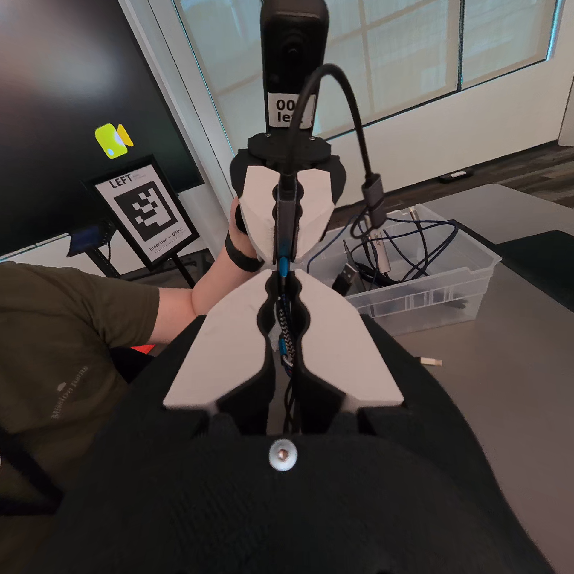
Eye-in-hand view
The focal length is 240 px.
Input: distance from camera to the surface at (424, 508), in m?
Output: 0.043 meters.
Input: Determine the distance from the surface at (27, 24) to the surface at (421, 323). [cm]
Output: 180.5 centimeters.
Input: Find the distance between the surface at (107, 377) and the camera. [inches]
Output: 14.4 inches.
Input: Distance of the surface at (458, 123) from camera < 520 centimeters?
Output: Yes.
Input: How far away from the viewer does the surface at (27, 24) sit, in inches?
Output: 38.9 inches.
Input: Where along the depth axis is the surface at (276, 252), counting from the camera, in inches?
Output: 5.7 inches.
